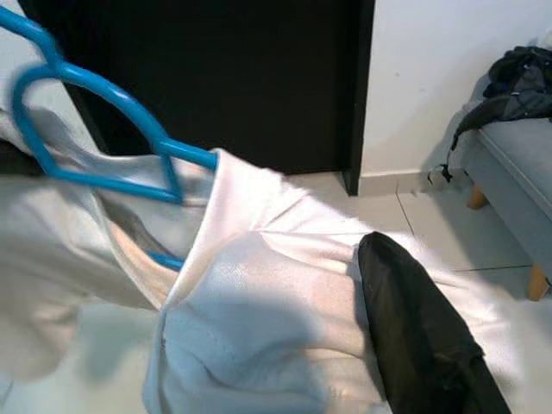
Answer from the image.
How far is the spot at column 359, row 62 from where the picture was taken?
That's 35.5 inches.

What is the Euclidean distance between the spot at column 392, row 33 and the spot at column 359, row 62?
Around 4.0 inches.

Would you say the spot at column 544, row 223 lies more than 70 inches from where the camera is?
No.

